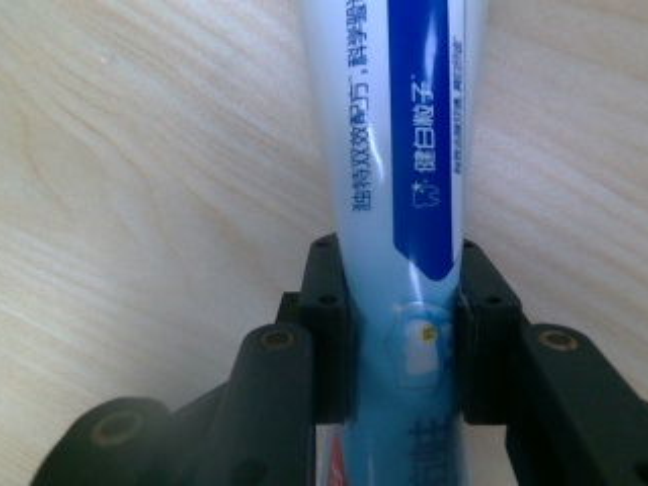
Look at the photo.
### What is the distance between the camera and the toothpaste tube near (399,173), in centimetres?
7.3 centimetres.

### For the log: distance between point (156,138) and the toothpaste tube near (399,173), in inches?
Straight line: 3.0 inches.

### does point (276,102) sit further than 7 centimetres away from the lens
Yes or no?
yes

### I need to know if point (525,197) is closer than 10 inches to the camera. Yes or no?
yes

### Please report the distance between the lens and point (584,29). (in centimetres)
Close to 10.4 centimetres.

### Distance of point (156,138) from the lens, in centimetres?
Estimated at 12.0 centimetres.

